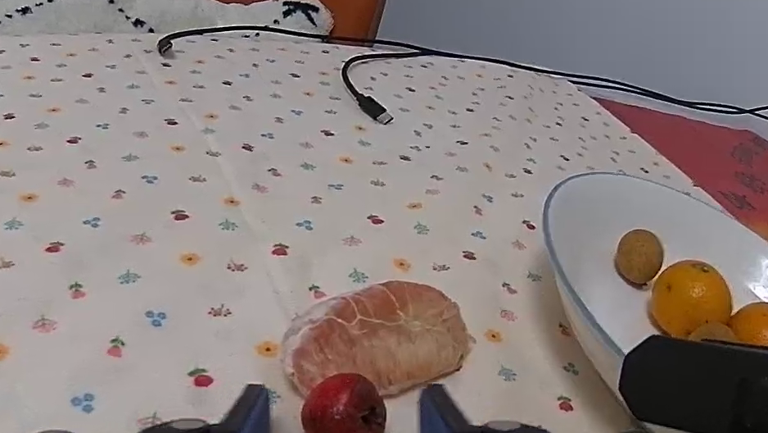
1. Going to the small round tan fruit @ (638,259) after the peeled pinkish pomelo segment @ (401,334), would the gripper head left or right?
right
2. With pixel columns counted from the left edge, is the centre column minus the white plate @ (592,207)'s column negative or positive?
negative
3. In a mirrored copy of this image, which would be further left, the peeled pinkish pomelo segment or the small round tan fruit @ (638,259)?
the small round tan fruit
